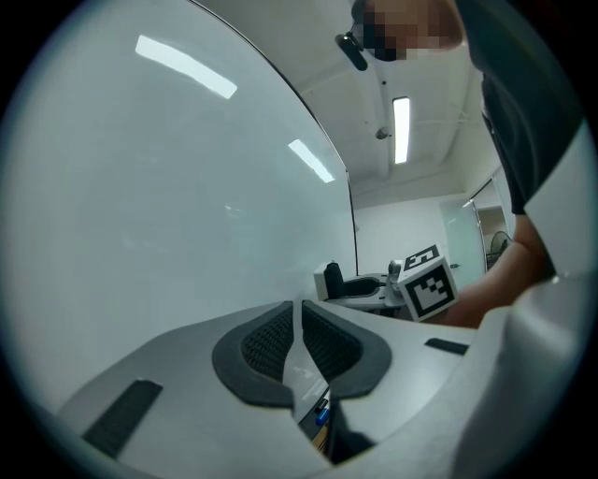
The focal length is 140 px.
Prompt: Distance from camera: which is greater, the surface at (249,116) or the surface at (222,280)?
Response: the surface at (249,116)

Prompt: Identify whichever of the surface at (207,235) and the surface at (192,294) lies farther from the camera.
Response: the surface at (207,235)

Prompt: Depth to the surface at (401,154), please. (Unit: cm) No need to be exact.
Response: ~187 centimeters

Prompt: How far is the surface at (177,312) from me, looking through this camera (cm)? No need to be exact.
Response: ~9 centimeters

Prompt: what is distance of the surface at (211,274) to the camera
(Unit: cm) No need to be exact.
Response: ~12 centimeters

Prompt: Judging from the image, how far is the surface at (192,294) from the surface at (222,280) (cm)? No need to be exact.
Response: ~3 centimeters

